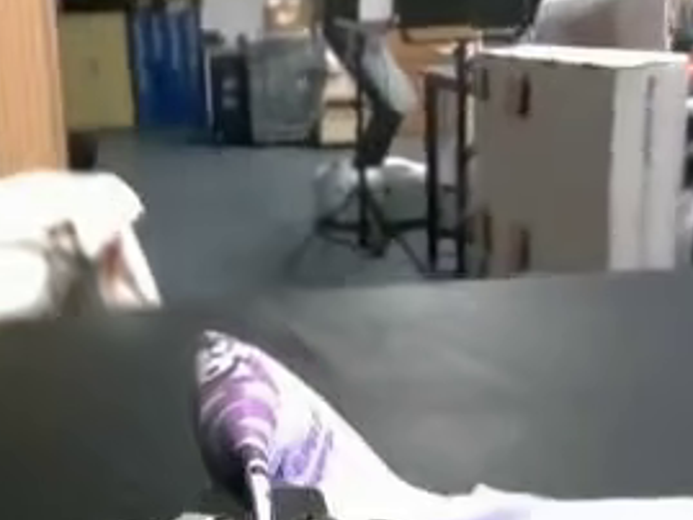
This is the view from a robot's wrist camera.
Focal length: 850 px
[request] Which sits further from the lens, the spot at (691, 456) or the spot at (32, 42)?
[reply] The more distant is the spot at (32, 42).
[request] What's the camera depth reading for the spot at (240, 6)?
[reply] The spot at (240, 6) sits about 7.5 meters away.
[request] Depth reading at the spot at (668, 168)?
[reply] 1.4 meters.
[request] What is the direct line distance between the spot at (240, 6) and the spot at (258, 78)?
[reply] Close to 1.5 meters.
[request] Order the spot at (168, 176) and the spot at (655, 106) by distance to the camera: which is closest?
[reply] Should be the spot at (655, 106).
